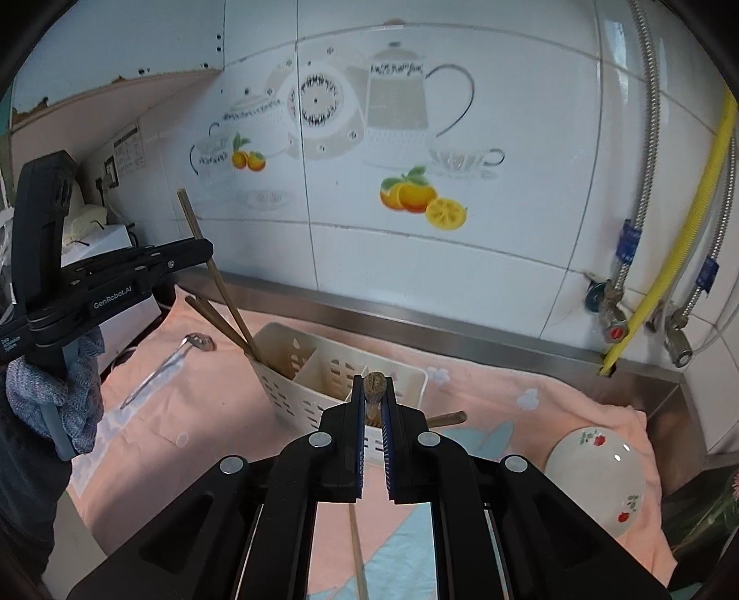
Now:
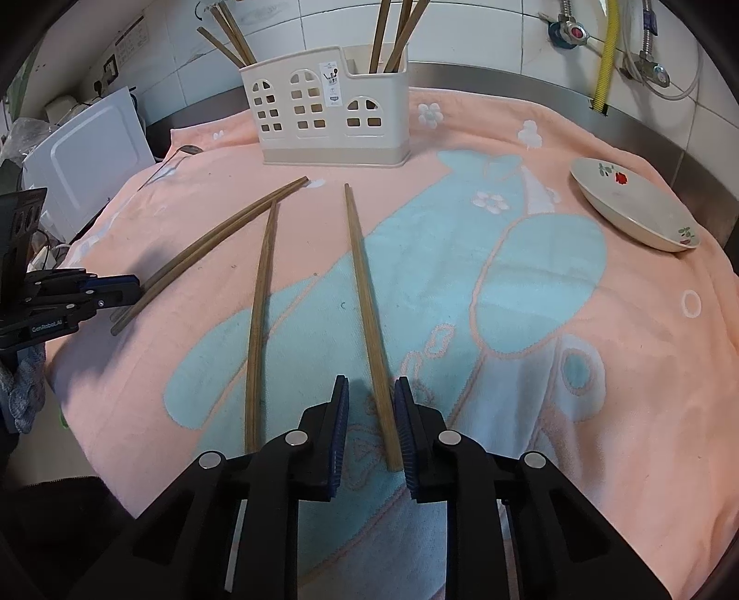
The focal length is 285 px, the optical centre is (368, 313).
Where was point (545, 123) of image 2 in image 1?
[546, 393]
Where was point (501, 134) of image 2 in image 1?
[501, 400]
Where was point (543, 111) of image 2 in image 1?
[547, 383]
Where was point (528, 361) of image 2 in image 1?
out of view
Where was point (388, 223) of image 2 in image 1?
[382, 551]
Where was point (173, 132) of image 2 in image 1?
[178, 290]
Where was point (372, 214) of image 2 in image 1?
[371, 540]
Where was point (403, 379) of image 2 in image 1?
out of view
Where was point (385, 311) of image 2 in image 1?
out of view
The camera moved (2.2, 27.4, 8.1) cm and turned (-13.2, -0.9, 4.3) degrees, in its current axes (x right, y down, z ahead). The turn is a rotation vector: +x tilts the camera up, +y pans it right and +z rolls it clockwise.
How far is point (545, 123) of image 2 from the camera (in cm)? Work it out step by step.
Match in image 1: (546, 393)
Lens distortion: too large to triangulate
Estimated depth ≈ 26.6 cm
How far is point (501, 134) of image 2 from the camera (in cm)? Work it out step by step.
Match in image 1: (501, 400)
Lens distortion: too large to triangulate
Estimated depth ≈ 30.6 cm
